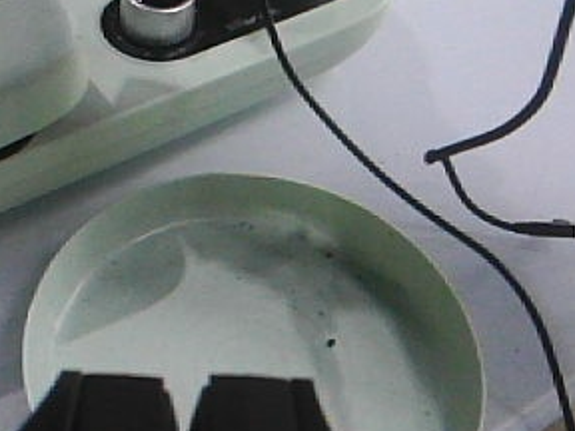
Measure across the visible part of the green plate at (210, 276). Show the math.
Real size ~ 18.3 cm
Opposite edges: (59, 254), (482, 406)
Size in pixels = sqrt((482 - 59)**2 + (406 - 254)**2) = 449 px
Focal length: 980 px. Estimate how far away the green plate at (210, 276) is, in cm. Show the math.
Distance from the camera = focal length * real size / size in pixels = 980 * 18.3 / 449 = 39.9 cm
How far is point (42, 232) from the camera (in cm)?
44.5
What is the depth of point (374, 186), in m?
0.483
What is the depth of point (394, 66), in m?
0.537
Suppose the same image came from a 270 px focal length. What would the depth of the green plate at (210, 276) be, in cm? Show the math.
Distance from the camera = focal length * real size / size in pixels = 270 * 18.3 / 449 = 11.0 cm
